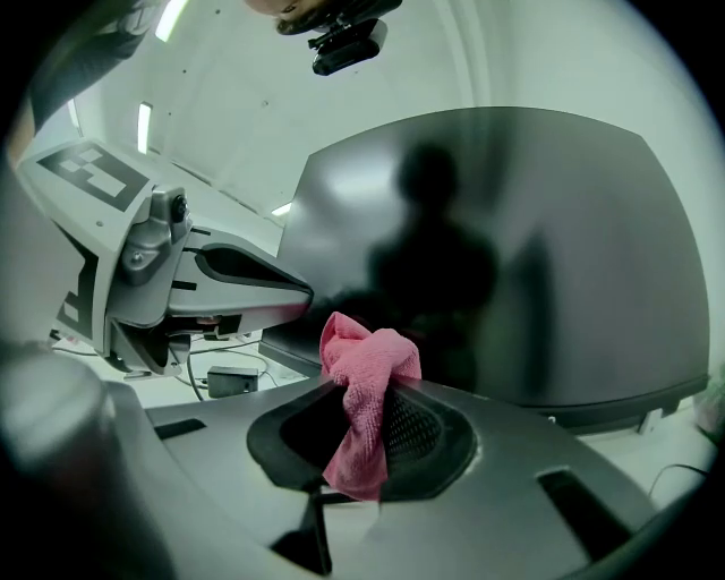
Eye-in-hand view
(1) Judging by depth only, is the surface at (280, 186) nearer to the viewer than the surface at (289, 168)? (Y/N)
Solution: N
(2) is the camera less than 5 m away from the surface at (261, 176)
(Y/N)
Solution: Y
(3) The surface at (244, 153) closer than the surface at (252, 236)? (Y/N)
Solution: Y
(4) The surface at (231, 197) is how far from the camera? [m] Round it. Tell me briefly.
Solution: It's 3.3 m away.
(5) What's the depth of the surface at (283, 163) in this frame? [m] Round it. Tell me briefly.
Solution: Approximately 2.5 m.
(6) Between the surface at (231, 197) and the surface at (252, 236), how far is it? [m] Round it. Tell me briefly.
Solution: 1.1 m
